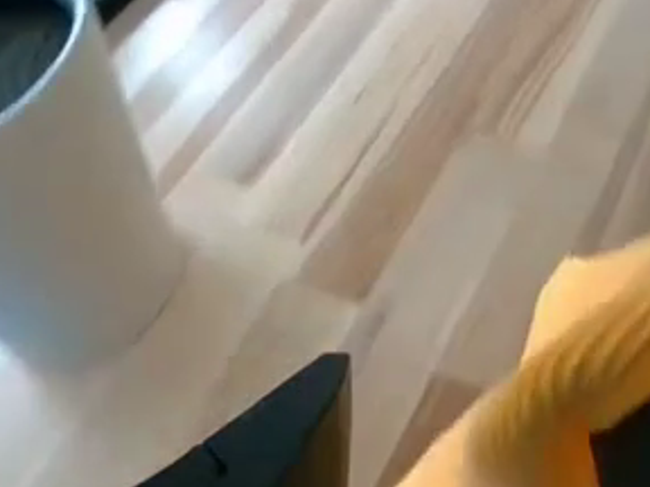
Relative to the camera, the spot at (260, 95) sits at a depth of 43.6 cm.
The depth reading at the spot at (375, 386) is 30.0 cm.
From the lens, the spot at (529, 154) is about 36.0 cm away.
